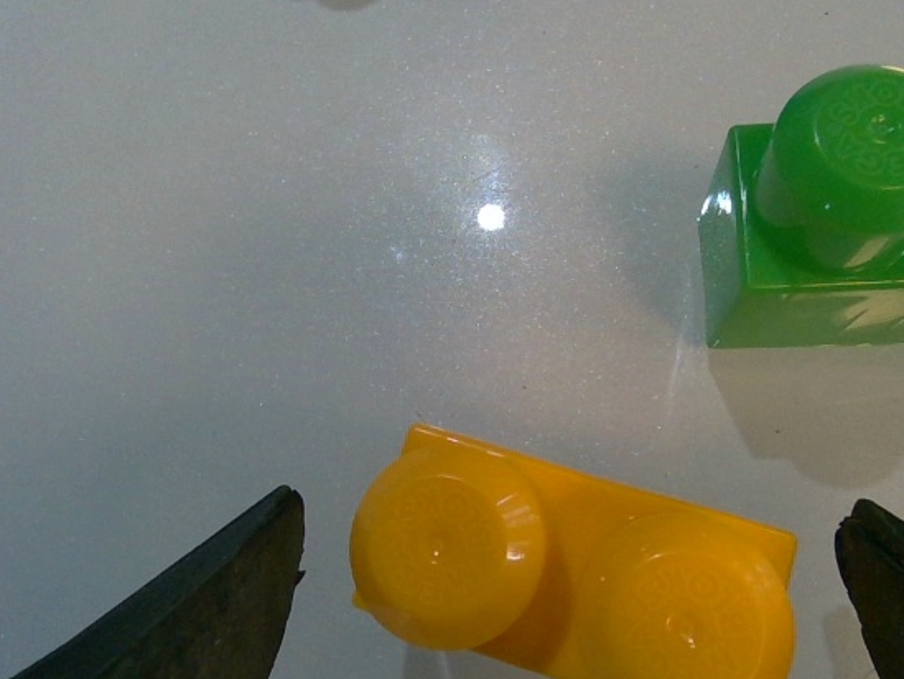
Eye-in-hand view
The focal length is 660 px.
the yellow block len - 6 cm
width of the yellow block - 3 cm
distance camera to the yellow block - 9 cm
